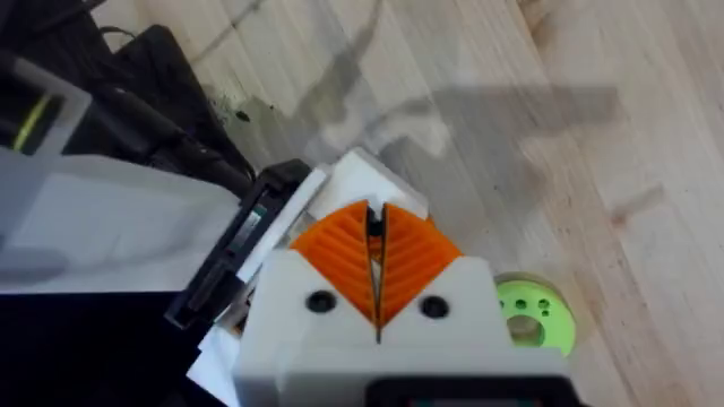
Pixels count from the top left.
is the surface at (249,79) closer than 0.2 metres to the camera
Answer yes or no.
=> no
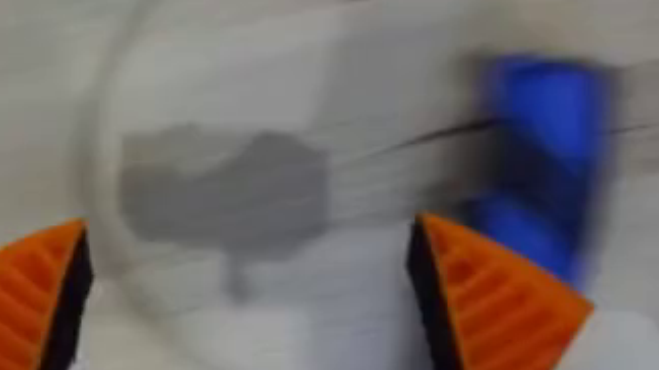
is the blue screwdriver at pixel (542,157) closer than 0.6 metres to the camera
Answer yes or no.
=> yes
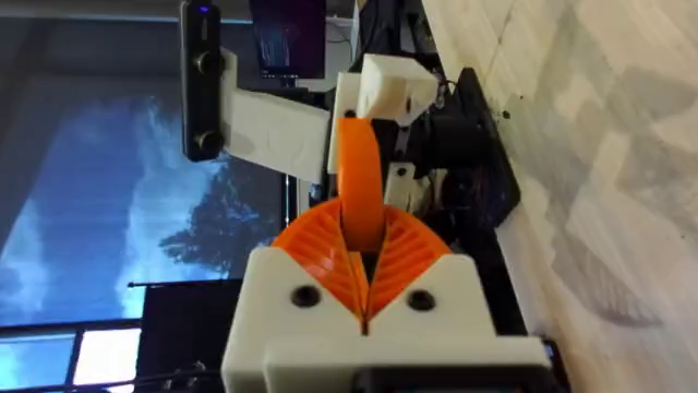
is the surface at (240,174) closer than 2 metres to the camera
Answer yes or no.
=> no
